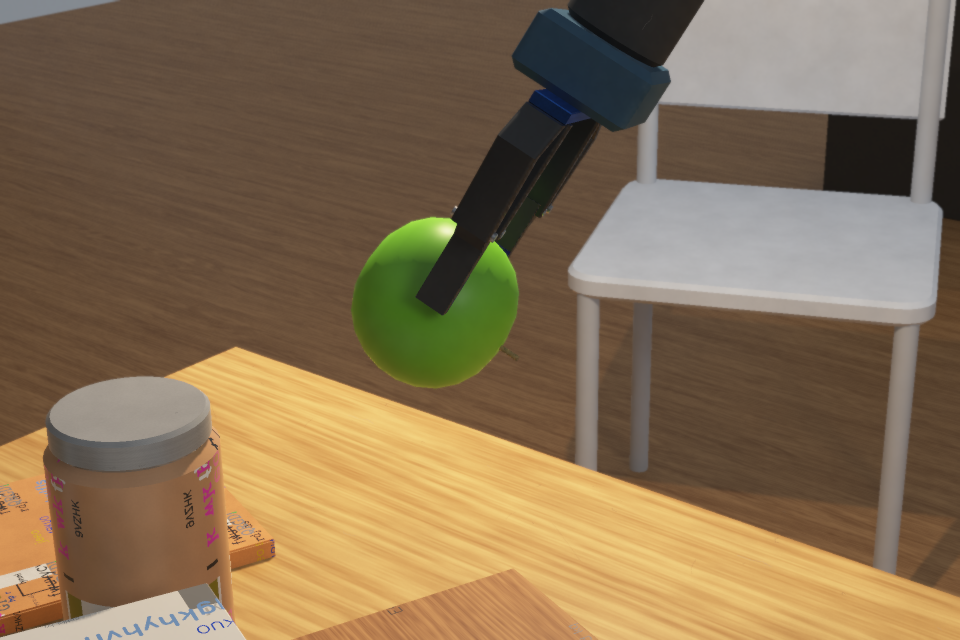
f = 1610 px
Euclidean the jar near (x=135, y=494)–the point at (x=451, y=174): 3.2 m
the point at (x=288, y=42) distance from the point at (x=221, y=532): 4.7 m
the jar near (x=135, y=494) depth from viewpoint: 0.7 m
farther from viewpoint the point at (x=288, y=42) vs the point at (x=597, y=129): the point at (x=288, y=42)
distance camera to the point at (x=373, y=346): 0.7 m
